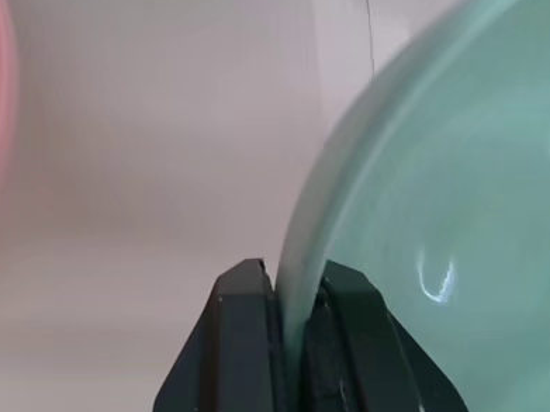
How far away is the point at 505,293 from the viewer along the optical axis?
126mm

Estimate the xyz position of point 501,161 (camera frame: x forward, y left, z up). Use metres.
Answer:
(0.118, -0.046, 0.009)

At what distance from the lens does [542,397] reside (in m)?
0.13

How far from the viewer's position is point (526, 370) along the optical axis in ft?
0.43

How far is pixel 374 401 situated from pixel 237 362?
0.02 meters

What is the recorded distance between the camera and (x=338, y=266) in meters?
0.08

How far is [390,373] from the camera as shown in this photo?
0.07 metres

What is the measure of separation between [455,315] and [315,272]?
0.06 meters

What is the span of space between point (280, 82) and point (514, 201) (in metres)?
0.14

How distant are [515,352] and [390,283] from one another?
1.46 inches

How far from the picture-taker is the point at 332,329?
7.3cm

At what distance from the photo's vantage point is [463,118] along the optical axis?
110 mm

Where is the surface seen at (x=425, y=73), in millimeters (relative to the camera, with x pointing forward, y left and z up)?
(82, -21, 19)

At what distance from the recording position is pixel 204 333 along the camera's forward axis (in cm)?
7.0

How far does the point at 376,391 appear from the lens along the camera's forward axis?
6.3 cm

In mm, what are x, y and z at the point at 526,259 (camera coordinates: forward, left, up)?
(126, -54, -12)

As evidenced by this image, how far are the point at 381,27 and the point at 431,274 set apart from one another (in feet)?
0.60
